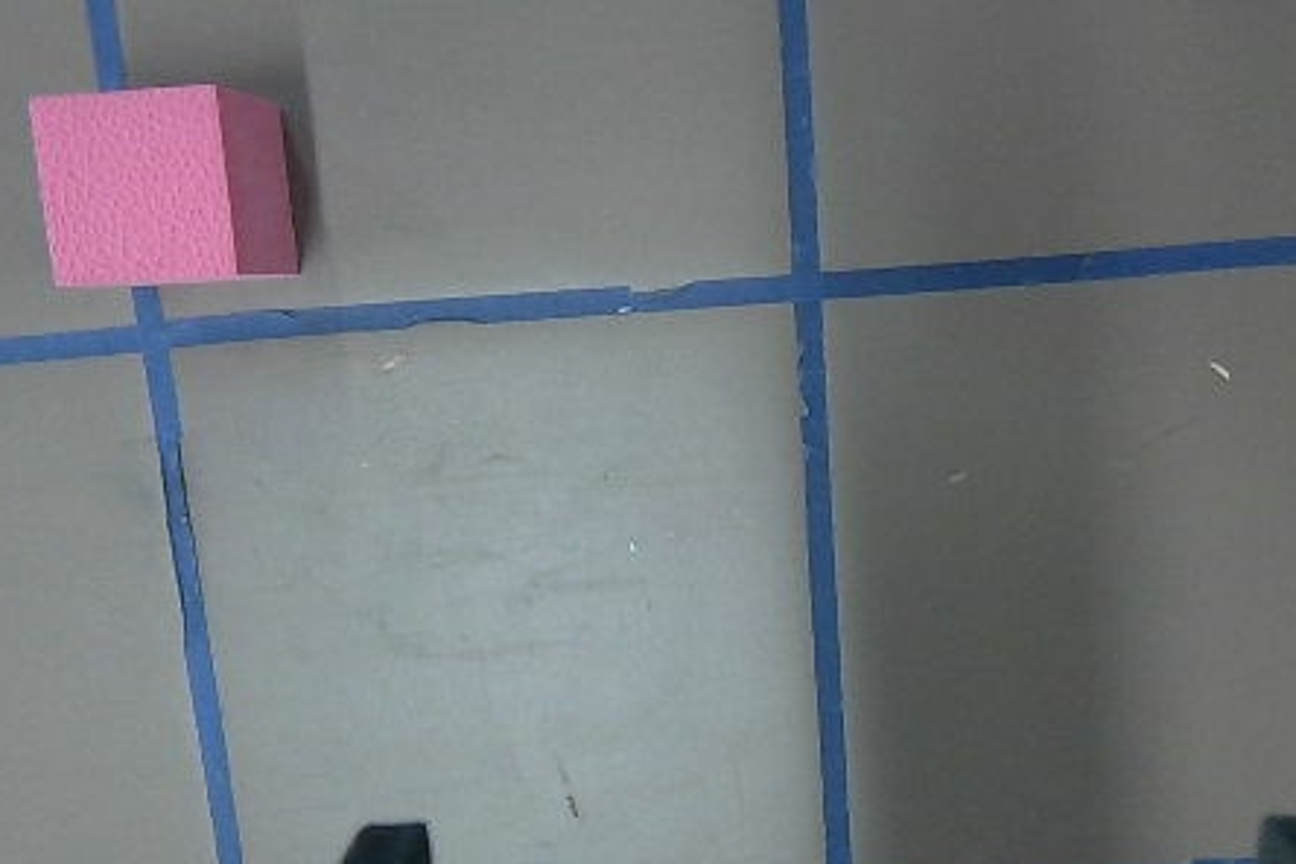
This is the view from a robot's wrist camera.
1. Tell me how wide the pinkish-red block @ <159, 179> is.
around 7.6 cm
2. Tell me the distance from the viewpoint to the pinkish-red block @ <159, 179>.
around 43.2 cm
